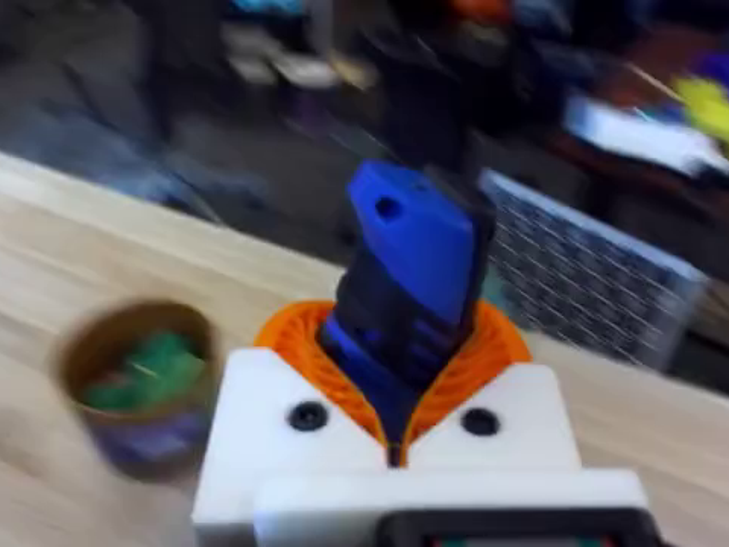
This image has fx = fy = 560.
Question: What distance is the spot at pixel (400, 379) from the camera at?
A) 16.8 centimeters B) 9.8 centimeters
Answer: A

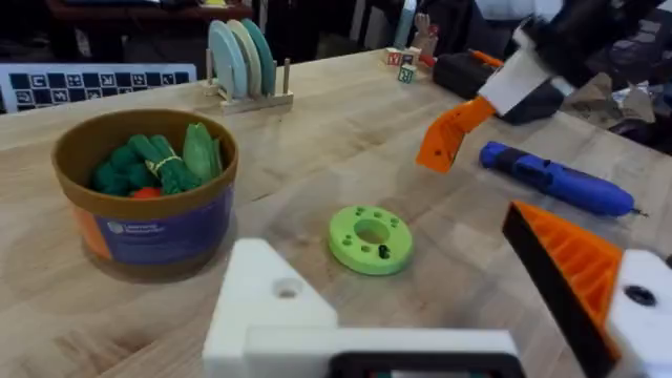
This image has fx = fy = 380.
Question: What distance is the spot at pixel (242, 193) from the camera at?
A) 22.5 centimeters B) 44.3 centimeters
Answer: B

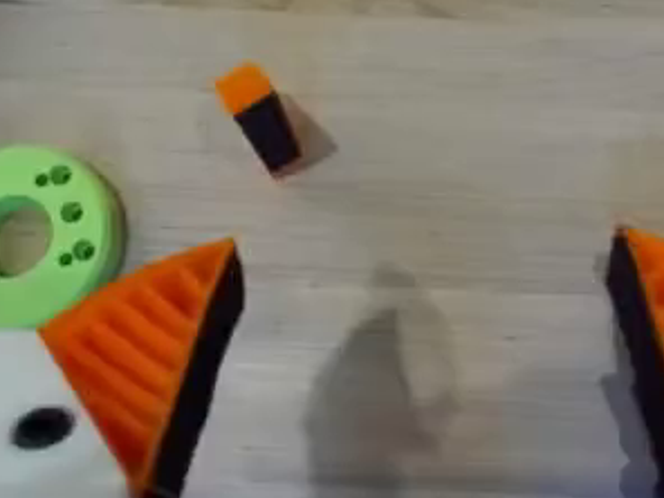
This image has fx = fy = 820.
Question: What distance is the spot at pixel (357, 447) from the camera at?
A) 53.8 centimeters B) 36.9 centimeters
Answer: B

